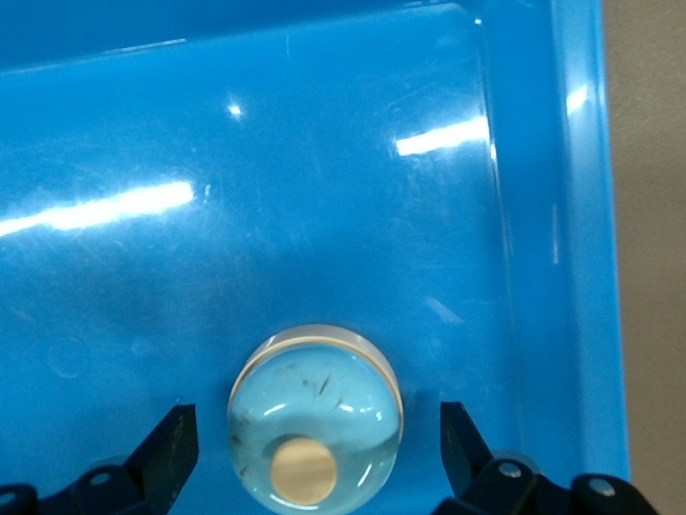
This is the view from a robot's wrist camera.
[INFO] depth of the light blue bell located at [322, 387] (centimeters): 13
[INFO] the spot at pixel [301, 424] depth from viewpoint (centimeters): 12
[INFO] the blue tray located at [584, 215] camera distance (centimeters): 12
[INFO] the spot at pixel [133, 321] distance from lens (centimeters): 16
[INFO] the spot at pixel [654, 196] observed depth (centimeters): 15
